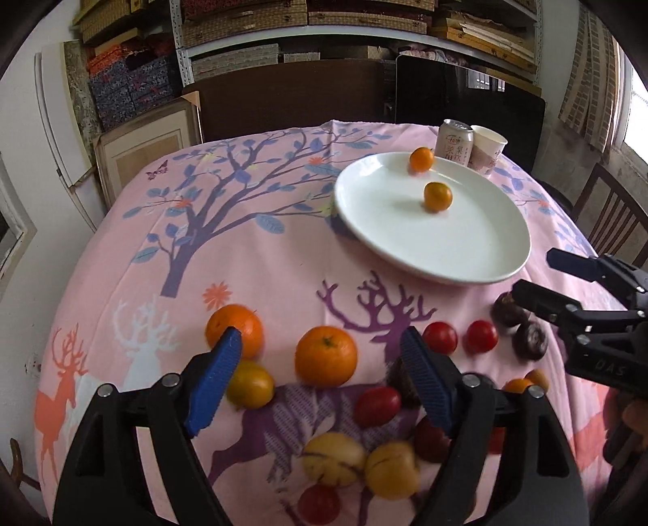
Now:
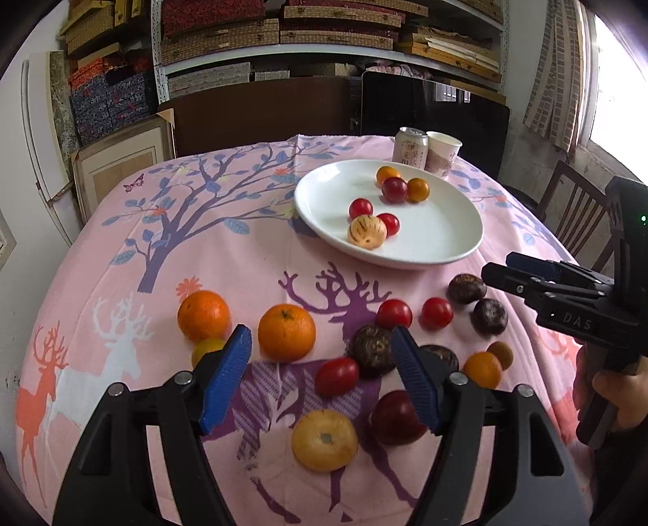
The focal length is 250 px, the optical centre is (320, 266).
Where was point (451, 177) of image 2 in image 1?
[494, 175]
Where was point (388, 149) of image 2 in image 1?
[427, 139]
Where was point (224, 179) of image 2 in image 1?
[254, 167]
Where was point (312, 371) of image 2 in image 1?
[351, 397]
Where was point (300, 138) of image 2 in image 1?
[335, 123]
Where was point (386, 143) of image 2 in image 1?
[425, 132]
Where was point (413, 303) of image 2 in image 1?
[458, 324]
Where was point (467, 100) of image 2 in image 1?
[501, 89]
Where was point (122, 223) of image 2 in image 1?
[144, 215]
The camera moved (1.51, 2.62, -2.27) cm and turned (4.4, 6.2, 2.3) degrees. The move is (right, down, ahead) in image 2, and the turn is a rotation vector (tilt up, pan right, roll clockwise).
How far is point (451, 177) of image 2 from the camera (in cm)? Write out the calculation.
Match in image 1: (494, 175)
Lens distortion: too large to triangulate
Depth ~ 43.4 cm
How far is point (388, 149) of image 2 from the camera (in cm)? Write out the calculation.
Match in image 1: (427, 139)
Lens distortion: too large to triangulate
Depth ~ 52.9 cm
